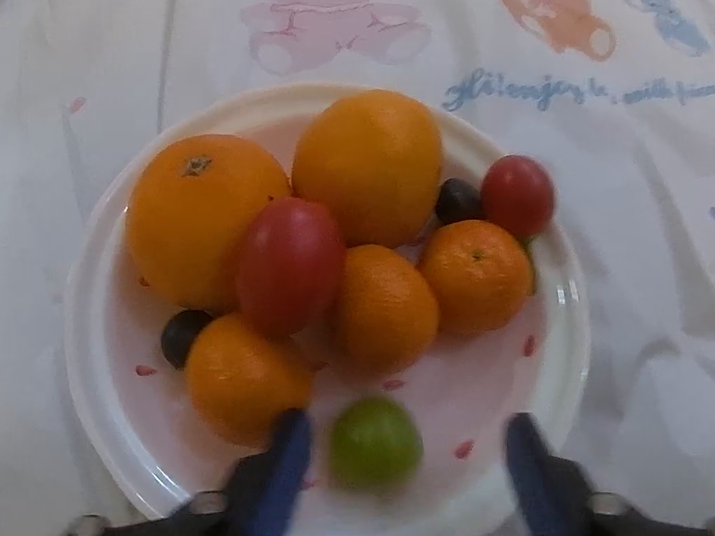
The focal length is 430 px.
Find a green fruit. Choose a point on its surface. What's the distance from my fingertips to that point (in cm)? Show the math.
Where the fingertips would meet: at (404, 423), depth ≈ 13.1 cm
Green fruit: at (374, 441), depth ≈ 12.9 cm
Forward = object depth − fingertip depth = 12.9 − 13.1 = -0.2 cm
Right of the fingertips ≈ -0.9 cm
Down from the fingertips ≈ 0.5 cm
Straight-line distance = √(forward² + right² + down²) = √((-0.2)² + (-0.9)² + 0.5²) = 1.0 cm
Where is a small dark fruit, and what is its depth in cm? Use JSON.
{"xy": [184, 327], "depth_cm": 13.4}
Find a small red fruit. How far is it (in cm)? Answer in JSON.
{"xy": [517, 191], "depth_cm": 15.6}
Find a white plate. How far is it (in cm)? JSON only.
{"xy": [463, 390], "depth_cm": 16.3}
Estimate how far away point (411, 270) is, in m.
0.137
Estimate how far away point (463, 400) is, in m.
0.162
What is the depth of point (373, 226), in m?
0.144
